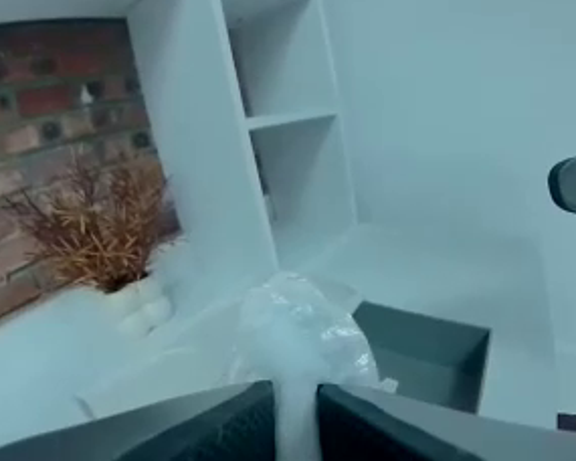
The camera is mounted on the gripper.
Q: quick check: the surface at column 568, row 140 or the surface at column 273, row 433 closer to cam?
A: surface at column 273, row 433
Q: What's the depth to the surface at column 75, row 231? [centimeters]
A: 33.3
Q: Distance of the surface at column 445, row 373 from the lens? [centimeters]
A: 24.6
